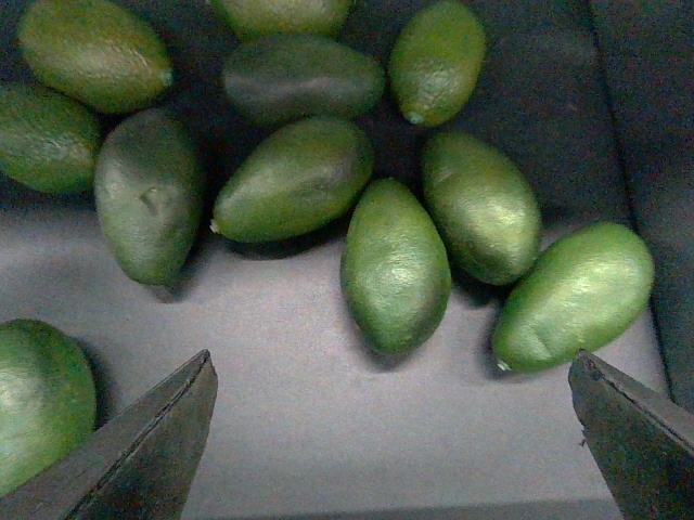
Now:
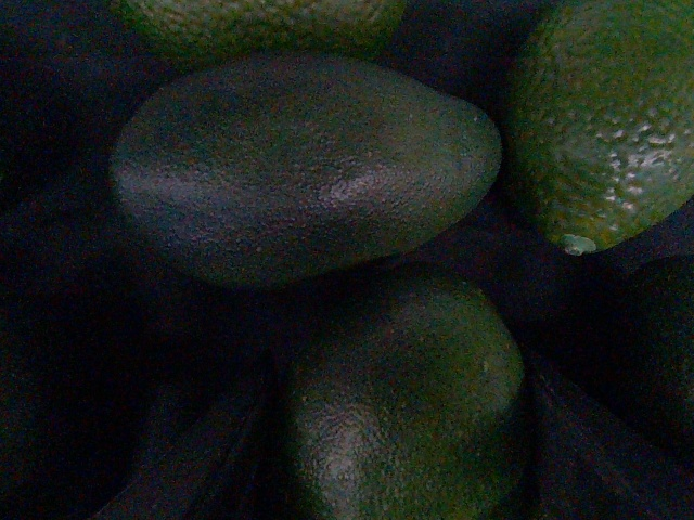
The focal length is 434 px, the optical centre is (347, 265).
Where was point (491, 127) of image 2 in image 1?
[381, 75]
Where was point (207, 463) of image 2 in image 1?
on the gripper
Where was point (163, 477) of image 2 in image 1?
on the gripper
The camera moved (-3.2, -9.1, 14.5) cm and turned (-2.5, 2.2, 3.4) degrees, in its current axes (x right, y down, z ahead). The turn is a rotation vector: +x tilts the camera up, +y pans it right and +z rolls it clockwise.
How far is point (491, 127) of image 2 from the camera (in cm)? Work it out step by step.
Match in image 1: (381, 75)
Lens distortion: small
Corrected for the turn = (381, 75) rotated by (2.5, -2.2, -3.4) degrees = (353, 51)
Shift in x = 353 - 491 = -138 px
Pixels from centre = 353 - 347 = 6 px
Depth = (focal length * move right - pixels from centre * move ahead) / shift = (434 * (-3.2) - 6 * 14.5) / (-138) = (-1388.8 - 87) / (-138) = -1475.8 / (-138) = 10.7 cm
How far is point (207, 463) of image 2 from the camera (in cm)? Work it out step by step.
Match in image 1: it moves with the camera, so can't triangulate
Depth by eye ≈ 6.5 cm
